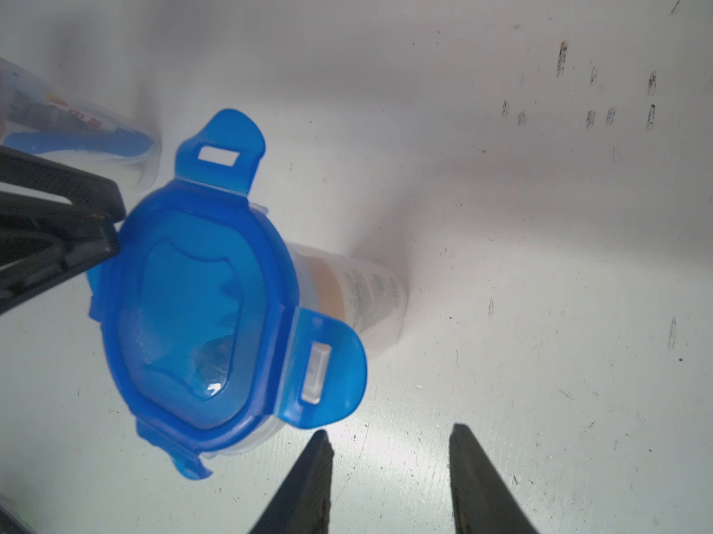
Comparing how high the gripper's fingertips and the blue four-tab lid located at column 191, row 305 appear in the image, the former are lower.
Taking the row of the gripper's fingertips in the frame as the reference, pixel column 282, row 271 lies above it.
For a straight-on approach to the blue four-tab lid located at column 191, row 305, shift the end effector 2.5 inches left and 1.1 inches up.
